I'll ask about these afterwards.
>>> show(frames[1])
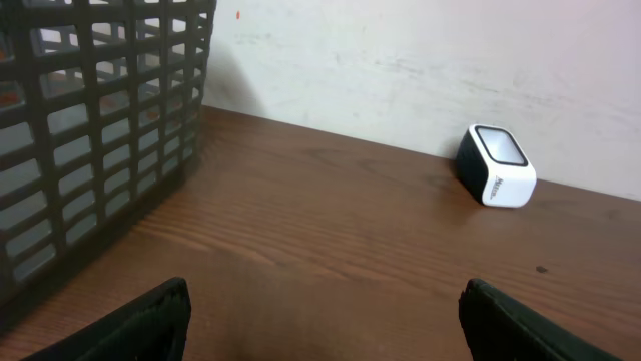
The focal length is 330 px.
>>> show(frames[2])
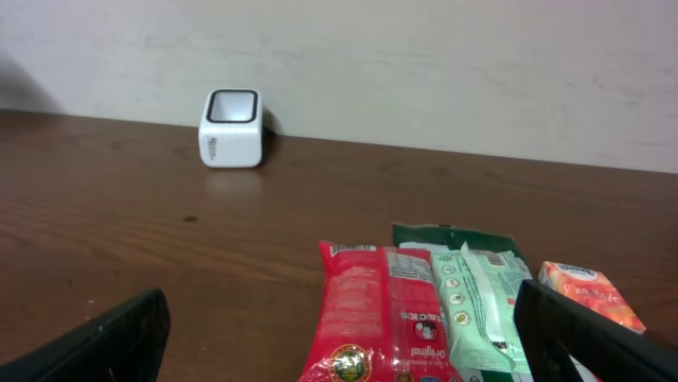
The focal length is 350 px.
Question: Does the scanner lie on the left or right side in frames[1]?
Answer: right

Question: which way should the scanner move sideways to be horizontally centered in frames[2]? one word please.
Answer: right

